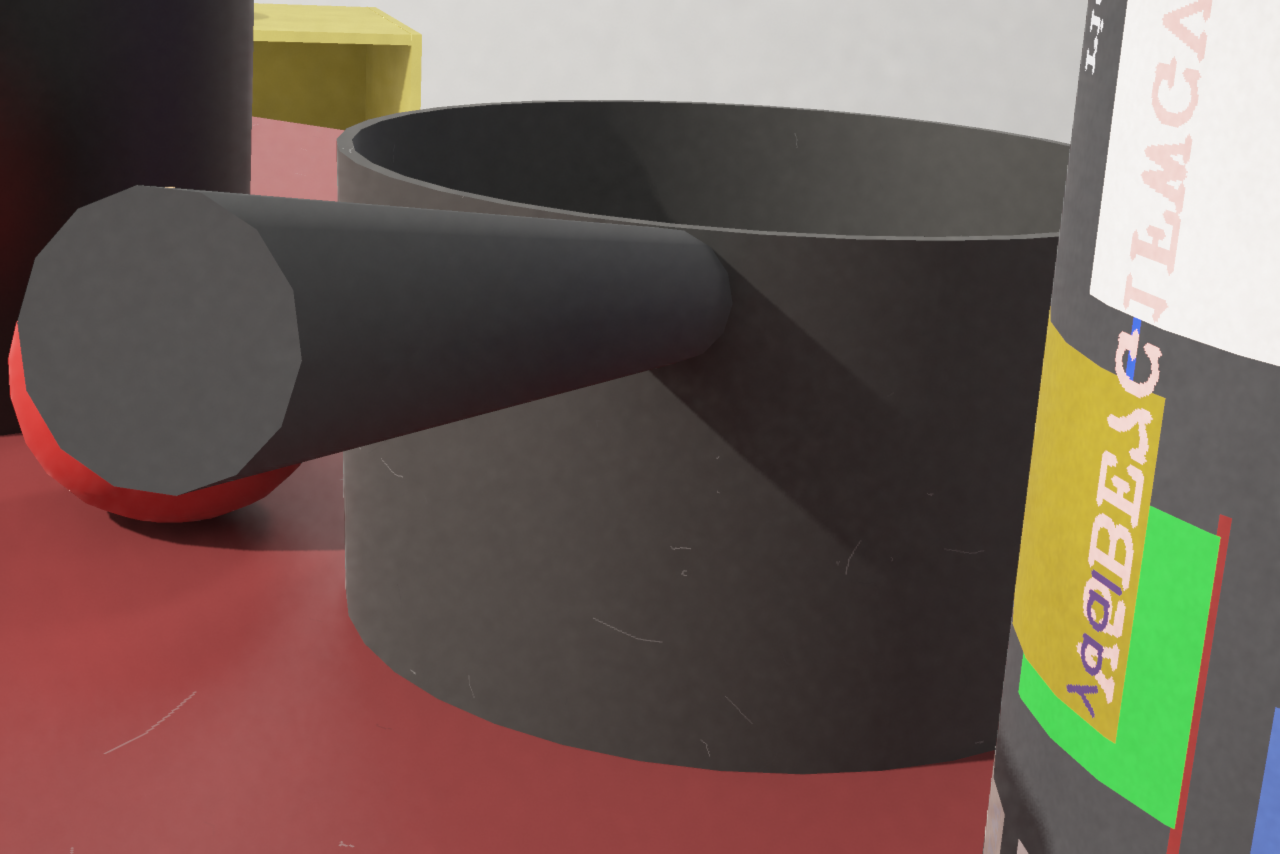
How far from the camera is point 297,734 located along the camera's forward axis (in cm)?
32.1

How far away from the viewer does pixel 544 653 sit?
0.319 m

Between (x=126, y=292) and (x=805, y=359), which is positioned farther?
(x=805, y=359)

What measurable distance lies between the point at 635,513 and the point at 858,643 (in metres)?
0.045

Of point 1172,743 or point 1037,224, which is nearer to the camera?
point 1172,743

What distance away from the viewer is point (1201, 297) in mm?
133

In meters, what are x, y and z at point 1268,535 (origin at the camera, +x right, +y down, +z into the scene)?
(0.045, 0.008, 0.130)

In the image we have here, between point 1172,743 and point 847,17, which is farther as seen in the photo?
point 847,17

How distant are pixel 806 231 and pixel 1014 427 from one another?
0.154m

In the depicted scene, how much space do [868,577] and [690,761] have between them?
1.79 inches

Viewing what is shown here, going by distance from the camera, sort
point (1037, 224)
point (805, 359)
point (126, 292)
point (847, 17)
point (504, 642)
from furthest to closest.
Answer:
point (847, 17), point (1037, 224), point (504, 642), point (805, 359), point (126, 292)

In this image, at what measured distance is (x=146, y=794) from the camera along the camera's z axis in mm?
297

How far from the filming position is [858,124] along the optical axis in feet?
1.449

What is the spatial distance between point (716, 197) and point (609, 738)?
175 millimetres

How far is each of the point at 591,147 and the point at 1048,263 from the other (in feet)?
0.546

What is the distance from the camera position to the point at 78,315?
129mm

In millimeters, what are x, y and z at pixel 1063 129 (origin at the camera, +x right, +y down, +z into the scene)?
(825, -579, 3545)

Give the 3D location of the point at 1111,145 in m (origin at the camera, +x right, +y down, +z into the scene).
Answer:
(0.037, -0.022, 0.144)

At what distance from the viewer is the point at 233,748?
12.37 inches

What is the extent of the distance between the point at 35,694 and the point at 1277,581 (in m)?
0.256

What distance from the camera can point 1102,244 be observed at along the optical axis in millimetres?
145

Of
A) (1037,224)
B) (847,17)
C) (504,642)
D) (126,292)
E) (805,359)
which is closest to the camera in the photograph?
(126,292)

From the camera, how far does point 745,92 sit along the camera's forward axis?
10.970 ft
